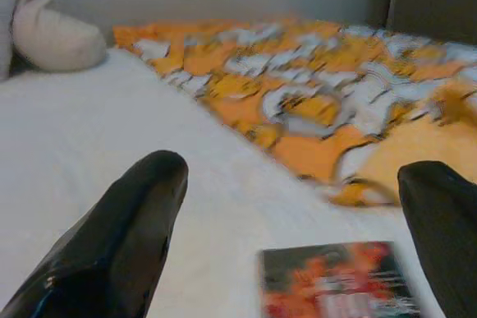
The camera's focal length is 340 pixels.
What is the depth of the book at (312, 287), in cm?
31.5
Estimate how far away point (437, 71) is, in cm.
79.7
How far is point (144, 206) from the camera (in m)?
0.071
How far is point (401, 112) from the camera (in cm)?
58.1
